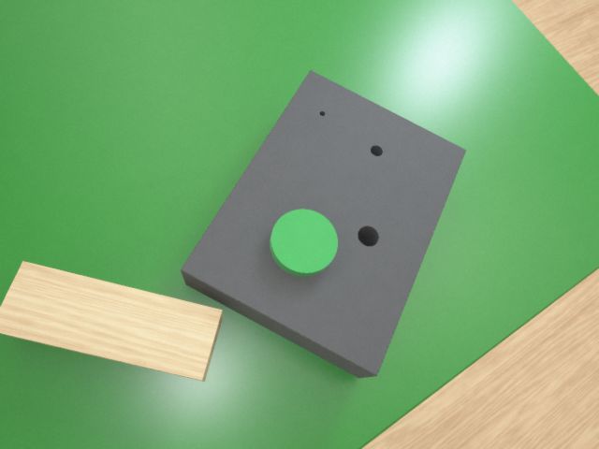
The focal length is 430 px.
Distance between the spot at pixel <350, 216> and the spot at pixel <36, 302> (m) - 0.222m
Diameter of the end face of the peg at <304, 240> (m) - 0.048m
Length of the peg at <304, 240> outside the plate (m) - 0.010m
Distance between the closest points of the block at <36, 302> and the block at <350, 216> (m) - 0.009m
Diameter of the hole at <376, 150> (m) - 0.010m
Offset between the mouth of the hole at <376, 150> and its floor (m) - 0.013m
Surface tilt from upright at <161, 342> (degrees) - 90°
